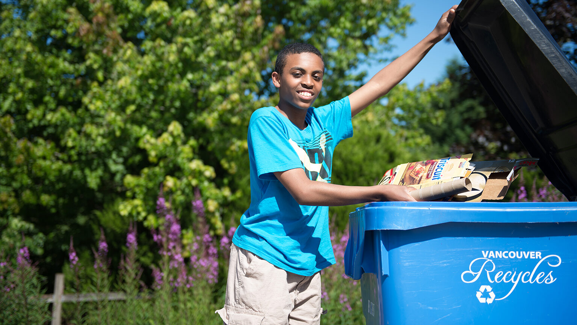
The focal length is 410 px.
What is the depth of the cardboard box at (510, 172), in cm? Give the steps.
Edges: (452, 200), (538, 159)
Physical size: about 39.5 cm
Size in the image = sqrt((538 - 452)^2 + (200 - 159)^2) = 95 px
Depth = focal length * physical size / size in the image = 410 * 39.5 / 95 = 170.5 cm
